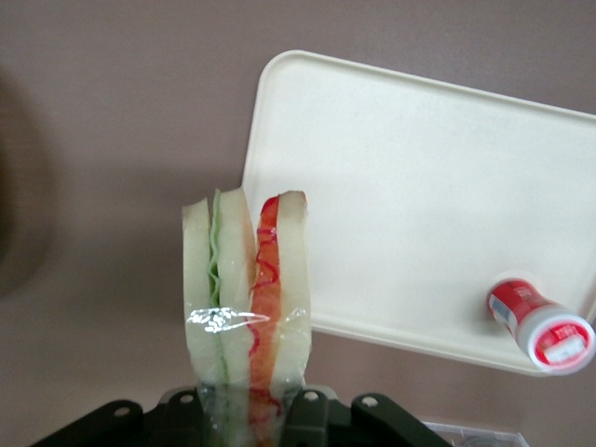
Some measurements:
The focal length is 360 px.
Where in the image do you see a sandwich, and how far from the camera (in cm)?
Answer: 248,279, 14.9 centimetres
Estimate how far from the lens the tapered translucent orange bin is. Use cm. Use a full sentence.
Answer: I can't find the tapered translucent orange bin in this picture.
